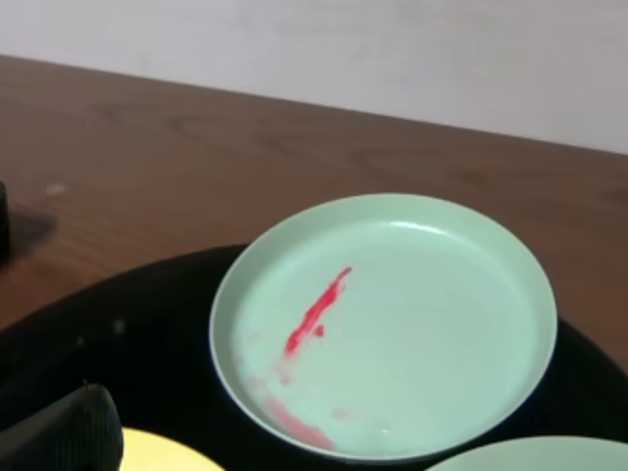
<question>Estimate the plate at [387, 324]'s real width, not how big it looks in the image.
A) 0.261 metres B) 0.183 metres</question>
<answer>B)</answer>
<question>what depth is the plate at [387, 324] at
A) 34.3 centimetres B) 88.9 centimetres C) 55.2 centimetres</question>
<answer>A)</answer>
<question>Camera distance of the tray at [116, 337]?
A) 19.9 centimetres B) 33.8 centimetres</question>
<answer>B)</answer>
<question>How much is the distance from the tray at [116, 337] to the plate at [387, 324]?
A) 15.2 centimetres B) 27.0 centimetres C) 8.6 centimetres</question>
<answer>A)</answer>
